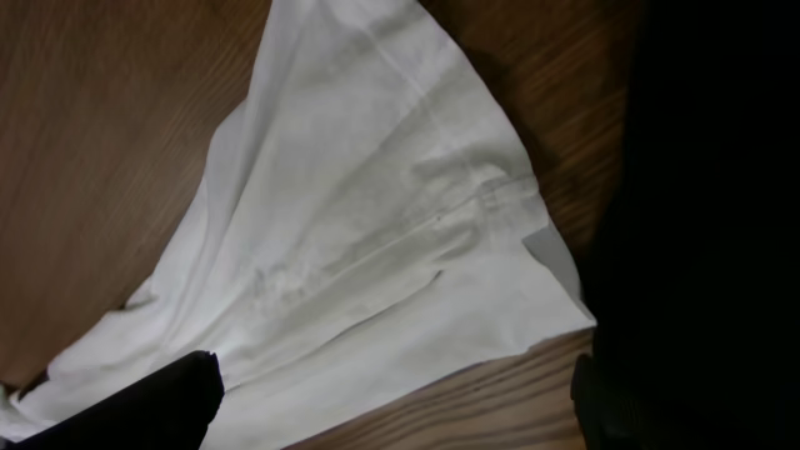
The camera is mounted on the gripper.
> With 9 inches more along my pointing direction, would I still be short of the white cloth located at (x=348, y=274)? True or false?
false
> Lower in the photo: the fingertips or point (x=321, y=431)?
point (x=321, y=431)
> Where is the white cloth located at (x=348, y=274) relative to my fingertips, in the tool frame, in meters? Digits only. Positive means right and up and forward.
-0.027, -0.049, 0.123
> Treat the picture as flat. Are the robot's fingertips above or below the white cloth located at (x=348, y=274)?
below
